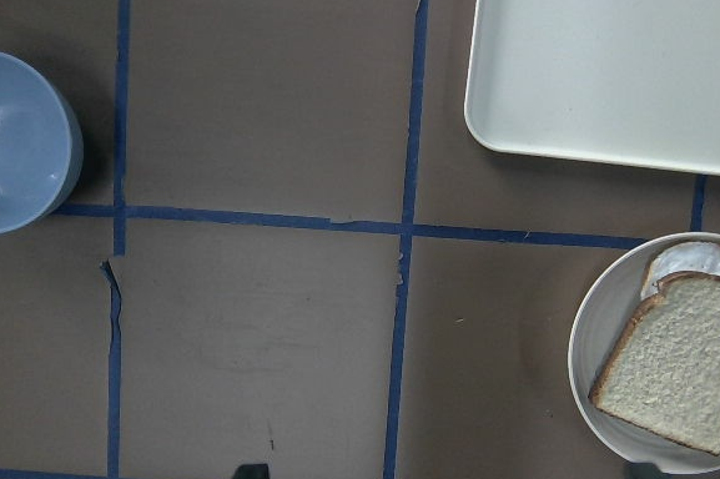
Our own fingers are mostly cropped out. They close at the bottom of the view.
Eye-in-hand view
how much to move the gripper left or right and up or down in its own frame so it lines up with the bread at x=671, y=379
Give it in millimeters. Shift 212 millimeters right and 65 millimeters down.
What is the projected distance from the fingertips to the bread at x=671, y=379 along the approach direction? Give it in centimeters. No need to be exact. 31 centimeters forward.
